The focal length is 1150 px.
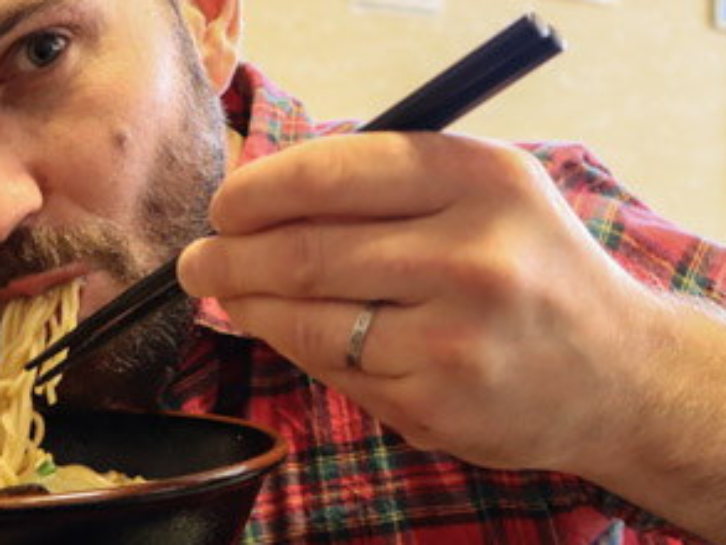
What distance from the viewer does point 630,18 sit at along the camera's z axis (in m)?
4.49

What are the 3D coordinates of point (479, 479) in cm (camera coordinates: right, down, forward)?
(10, 18, 107)

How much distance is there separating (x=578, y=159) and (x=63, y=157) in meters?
0.48

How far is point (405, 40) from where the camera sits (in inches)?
156

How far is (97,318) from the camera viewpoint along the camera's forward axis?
0.88m

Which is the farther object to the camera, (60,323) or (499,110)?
(499,110)

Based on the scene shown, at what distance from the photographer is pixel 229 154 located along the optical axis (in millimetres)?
1248

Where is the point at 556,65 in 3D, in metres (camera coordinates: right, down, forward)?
(0.70, -0.77, 4.32)

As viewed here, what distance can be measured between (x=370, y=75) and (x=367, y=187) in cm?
331

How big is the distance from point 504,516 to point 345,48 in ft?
9.67

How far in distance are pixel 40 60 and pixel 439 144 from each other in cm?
49

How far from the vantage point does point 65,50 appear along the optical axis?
3.30 ft

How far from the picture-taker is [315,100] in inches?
149

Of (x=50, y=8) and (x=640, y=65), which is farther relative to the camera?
(x=640, y=65)

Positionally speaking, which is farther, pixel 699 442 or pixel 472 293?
pixel 699 442

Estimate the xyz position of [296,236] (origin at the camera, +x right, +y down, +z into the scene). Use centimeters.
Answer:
(-4, -2, 69)

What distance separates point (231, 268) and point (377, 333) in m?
0.10

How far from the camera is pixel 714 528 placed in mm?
874

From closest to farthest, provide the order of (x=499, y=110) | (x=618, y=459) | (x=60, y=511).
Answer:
(x=60, y=511), (x=618, y=459), (x=499, y=110)

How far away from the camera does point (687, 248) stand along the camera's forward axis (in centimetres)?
103

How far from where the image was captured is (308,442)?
3.54 ft

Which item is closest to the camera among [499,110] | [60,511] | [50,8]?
[60,511]

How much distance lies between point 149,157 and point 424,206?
0.45 metres
